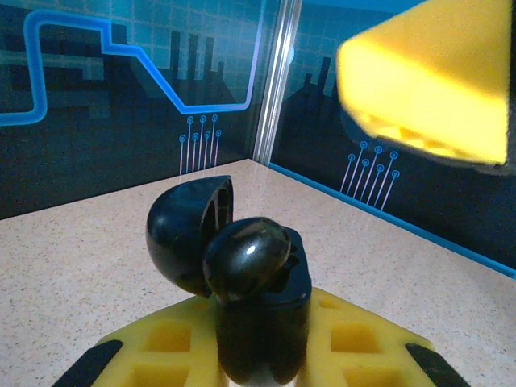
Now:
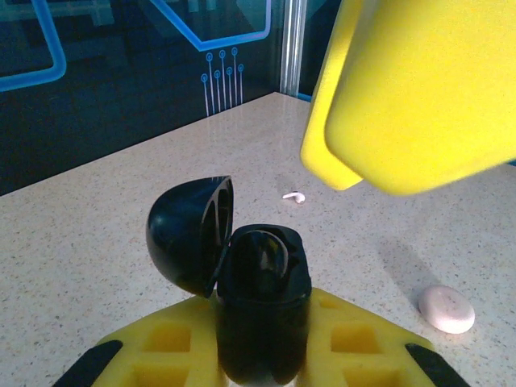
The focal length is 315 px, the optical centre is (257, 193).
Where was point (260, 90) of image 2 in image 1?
[233, 156]
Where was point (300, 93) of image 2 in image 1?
[271, 162]
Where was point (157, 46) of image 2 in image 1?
[142, 104]
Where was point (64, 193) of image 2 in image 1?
[13, 239]
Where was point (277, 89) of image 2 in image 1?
[250, 157]
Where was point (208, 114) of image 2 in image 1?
[181, 173]
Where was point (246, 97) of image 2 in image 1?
[220, 160]
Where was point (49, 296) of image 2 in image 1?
out of view
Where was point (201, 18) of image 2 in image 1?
[187, 85]
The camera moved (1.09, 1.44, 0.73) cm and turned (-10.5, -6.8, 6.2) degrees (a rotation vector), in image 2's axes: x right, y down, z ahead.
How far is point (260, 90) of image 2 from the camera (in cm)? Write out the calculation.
In image 1: (233, 156)
Lens distortion: small
Corrected for the turn = (233, 156) rotated by (10.5, 6.8, -6.2) degrees = (263, 97)
Parallax in y = 97 − 90 = 7 px, too small to triangulate
Depth ≈ 81.4 cm
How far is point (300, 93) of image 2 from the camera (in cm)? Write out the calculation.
In image 1: (271, 162)
Lens distortion: small
Corrected for the turn = (271, 162) rotated by (10.5, 6.8, -6.2) degrees = (303, 98)
Parallax in y = 98 − 93 = 5 px, too small to triangulate
Depth ≈ 87.6 cm
